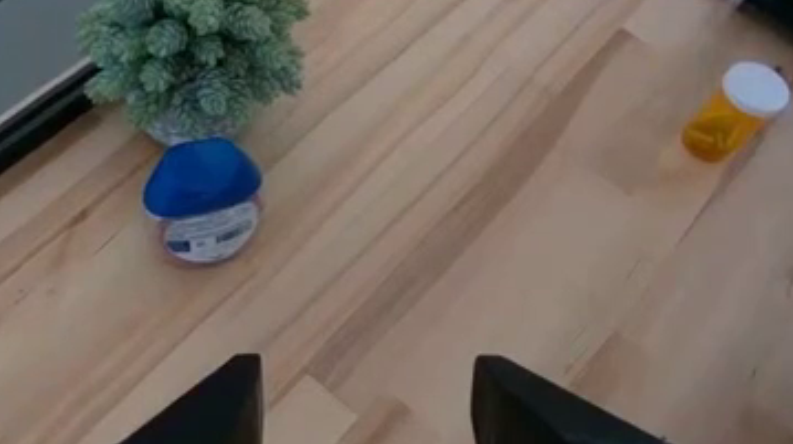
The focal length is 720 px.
Q1. Tell me how wide the blue-capped bottle at 204,182 is.
(1) 67 millimeters (2) 134 millimeters
A1. 1

Q2. Which of the small orange bottle at 749,100 and the blue-capped bottle at 204,182 is at the greater distance from the camera?
(1) the blue-capped bottle (2) the small orange bottle
A2. 2

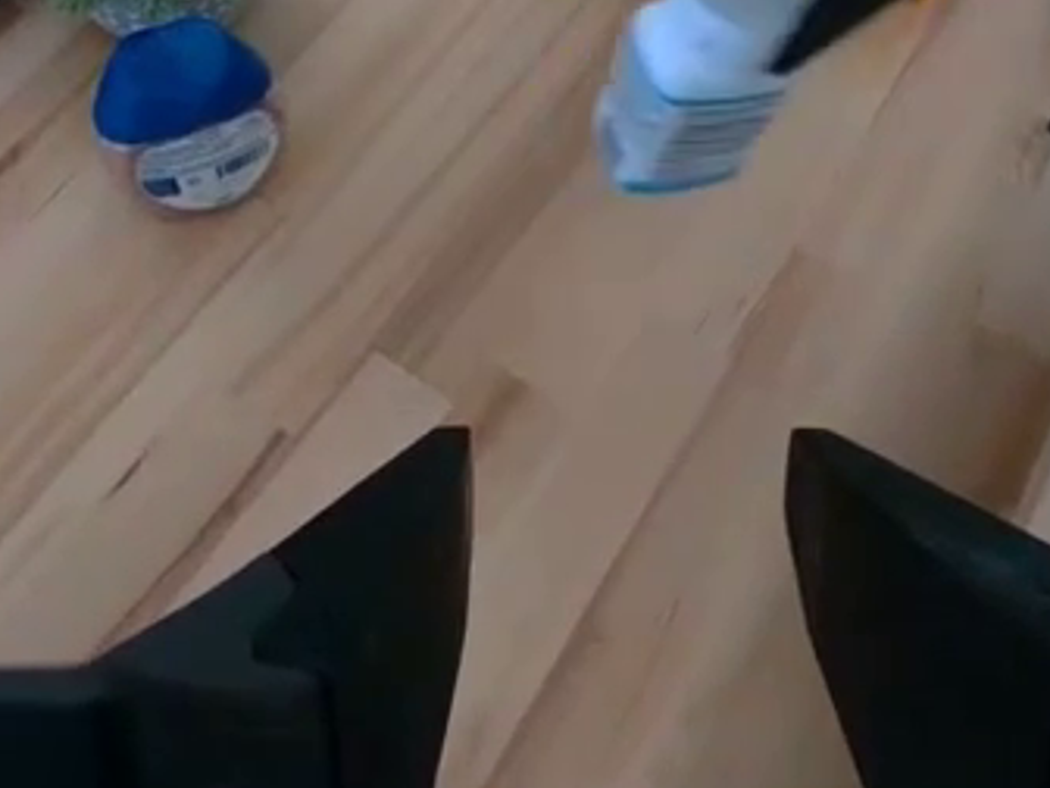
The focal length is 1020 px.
Q3. Tell me how wide the blue bottle is.
(1) 65 millimeters (2) 32 millimeters
A3. 1

